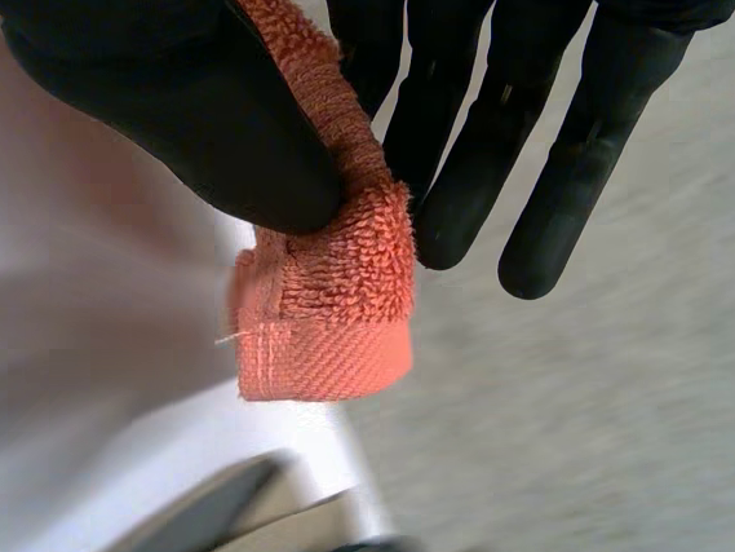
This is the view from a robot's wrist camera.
Depth reading at the surface at 71,384? Tell me briefly.
Roughly 26.2 centimetres.
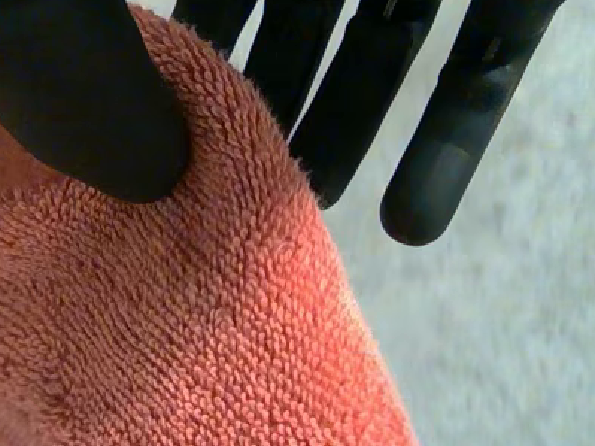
Depth reading at the surface at 412,279? Tell me briefly.
Roughly 66.8 centimetres.
